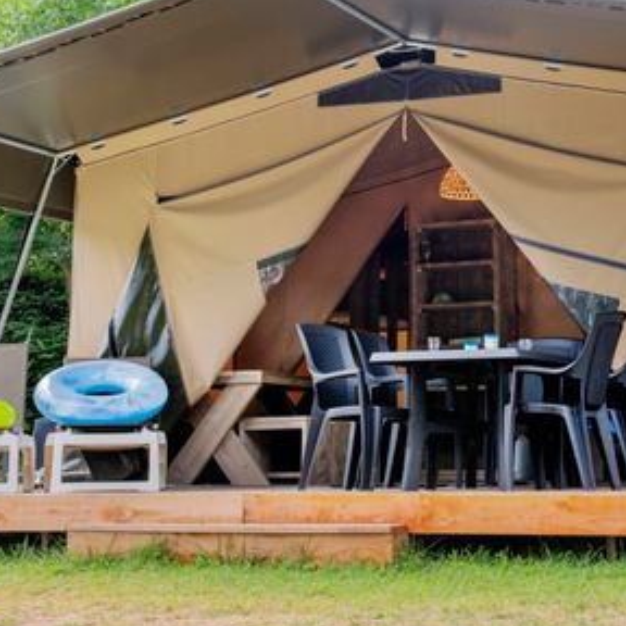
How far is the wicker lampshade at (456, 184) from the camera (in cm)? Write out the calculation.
Opposite edges: (439, 196), (477, 196)
Actual size: about 22.6 cm
Apparent size = 477 - 439 = 38 px
Focal length: about 1390 px
Distance = focal length * actual size / apparent size = 1390 * 22.6 / 38 = 826.7 cm
